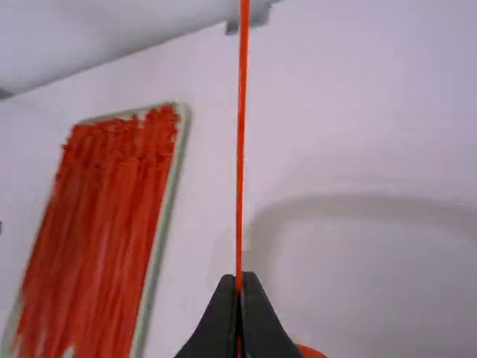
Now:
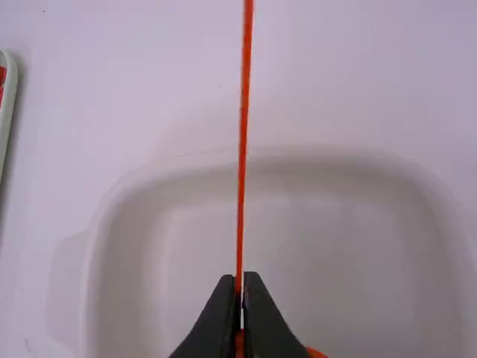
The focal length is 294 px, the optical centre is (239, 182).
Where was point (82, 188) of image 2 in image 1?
[227, 203]
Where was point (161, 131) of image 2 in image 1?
[289, 165]
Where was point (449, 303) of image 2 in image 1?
out of view
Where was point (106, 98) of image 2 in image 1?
[248, 138]
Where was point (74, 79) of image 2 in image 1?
[226, 123]
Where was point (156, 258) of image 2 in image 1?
[280, 260]
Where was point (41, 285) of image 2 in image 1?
[195, 269]
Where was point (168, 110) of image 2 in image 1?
[295, 148]
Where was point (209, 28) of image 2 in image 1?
[331, 86]
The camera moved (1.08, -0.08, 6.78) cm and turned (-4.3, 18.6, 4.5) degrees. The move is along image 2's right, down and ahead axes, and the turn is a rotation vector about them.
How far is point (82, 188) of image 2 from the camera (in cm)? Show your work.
Match in image 1: (227, 203)
Lens distortion: small
With the camera's turn undone = (227, 203) rotated by (4.3, -18.6, -4.5) degrees = (128, 186)
Parallax in x = 128 - 82 = 46 px
Pixels from centre = 128 - 239 = -111 px
Depth = (focal length * move right - pixels from centre * move ahead) / parallax = (294 * 1.08 - (-111) * 6.78) / 46 = (317.52 - (-752.58)) / 46 = 1070.1 / 46 = 23.3 cm
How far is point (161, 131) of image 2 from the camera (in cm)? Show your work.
Match in image 1: (289, 165)
Lens distortion: small
With the camera's turn undone = (289, 165) rotated by (4.3, -18.6, -4.5) degrees = (190, 142)
Parallax in x = 190 - 161 = 29 px
Pixels from centre = 190 - 239 = -49 px
Depth = (focal length * move right - pixels from centre * move ahead) / parallax = (294 * 1.08 - (-49) * 6.78) / 29 = (317.52 - (-332.22)) / 29 = 649.74 / 29 = 22.4 cm
